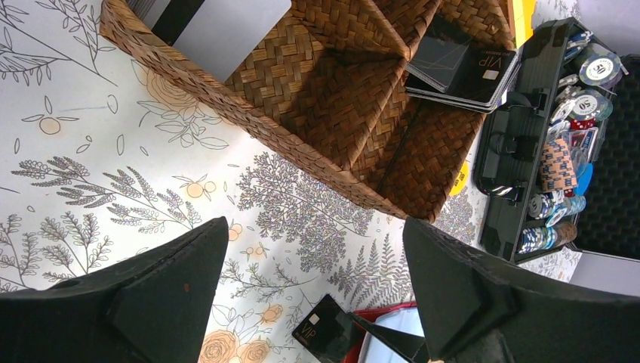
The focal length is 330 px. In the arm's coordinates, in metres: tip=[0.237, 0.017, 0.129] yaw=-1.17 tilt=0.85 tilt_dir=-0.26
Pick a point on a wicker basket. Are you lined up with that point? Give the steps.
Wicker basket: at (312, 94)
Spot straight below the gripper: (227, 178)
Error right in the picture ≈ 0.072 m
Error up in the picture ≈ 0.063 m
Picture right, in the arm's axes = (cos(yaw), sin(yaw)) = (cos(-1.17), sin(-1.17)) = (0.390, -0.921)
Picture up, in the arm's axes = (-sin(yaw), cos(yaw)) = (0.921, 0.390)
Move = error right × picture right + error up × picture up = 0.072 × (0.390, -0.921) + 0.063 × (0.921, 0.390) = (0.086, -0.042) m
New position = tip + move = (0.237, 0.017) + (0.086, -0.042) = (0.323, -0.025) m
Distance to move = √(0.086² + (-0.042)²) = 0.096 m
Lined up (within 0.02 m)? 0.096 ≥ 0.02, so no
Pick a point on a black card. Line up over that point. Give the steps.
Black card: at (327, 333)
Spot straight below the gripper: (227, 178)
Error right in the picture ≈ 0.097 m
Error up in the picture ≈ -0.180 m
Picture right, in the arm's axes = (cos(yaw), sin(yaw)) = (cos(-1.17), sin(-1.17)) = (0.390, -0.921)
Picture up, in the arm's axes = (-sin(yaw), cos(yaw)) = (0.921, 0.390)
Move = error right × picture right + error up × picture up = 0.097 × (0.390, -0.921) + (-0.180) × (0.921, 0.390) = (-0.128, -0.160) m
New position = tip + move = (0.237, 0.017) + (-0.128, -0.160) = (0.109, -0.143) m
Distance to move = √((-0.128)² + (-0.160)²) = 0.205 m
Already lined up (within 0.02 m)? 0.205 ≥ 0.02, so no
